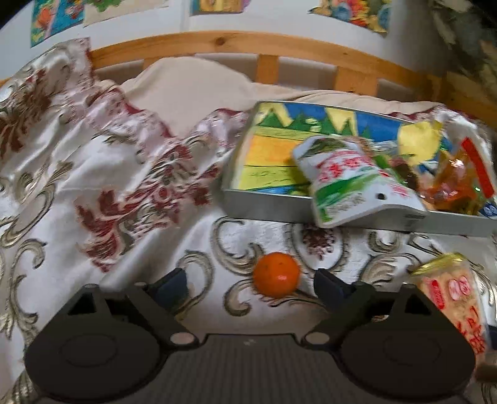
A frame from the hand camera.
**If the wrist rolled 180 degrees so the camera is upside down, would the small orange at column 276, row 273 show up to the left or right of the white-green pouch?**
right

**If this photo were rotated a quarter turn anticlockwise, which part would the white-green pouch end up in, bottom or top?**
top

